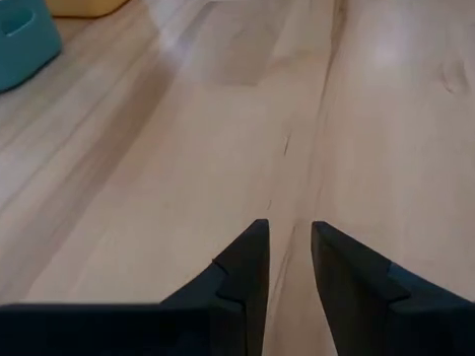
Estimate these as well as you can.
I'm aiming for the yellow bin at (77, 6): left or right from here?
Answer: Hmm, left.
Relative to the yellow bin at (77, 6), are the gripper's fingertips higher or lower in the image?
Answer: The gripper's fingertips are lower in the image.
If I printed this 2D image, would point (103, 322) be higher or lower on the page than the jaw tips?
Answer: In the 2D image, point (103, 322) appears lower than the jaw tips.
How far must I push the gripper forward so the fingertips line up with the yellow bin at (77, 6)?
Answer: Still 0.283 meters.
